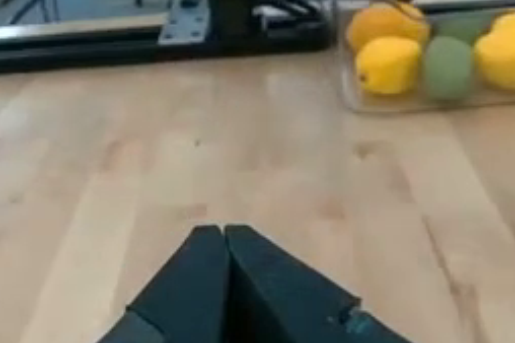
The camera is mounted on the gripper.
How wide does the hand have to open to take the lemon located at x=390, y=53?
[A] 0.031 m [B] 0.053 m [C] 0.090 m
=> B
Compute the depth of the lemon located at x=390, y=53 in camera coordinates.
[A] 0.367 m [B] 0.562 m
=> B
